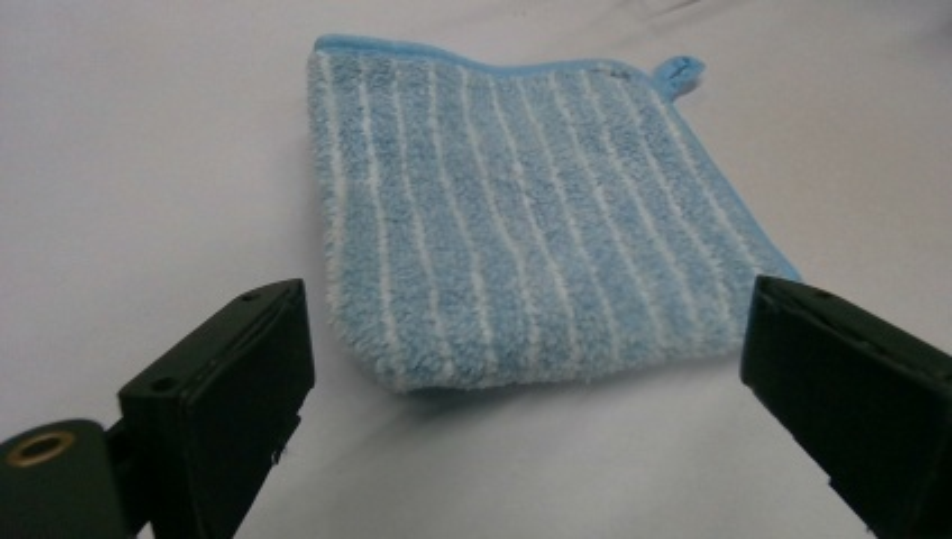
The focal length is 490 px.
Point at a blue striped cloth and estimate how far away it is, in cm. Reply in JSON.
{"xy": [528, 214], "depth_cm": 16.5}
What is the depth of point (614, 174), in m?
0.182
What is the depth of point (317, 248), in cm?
17.3
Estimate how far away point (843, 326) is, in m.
0.072
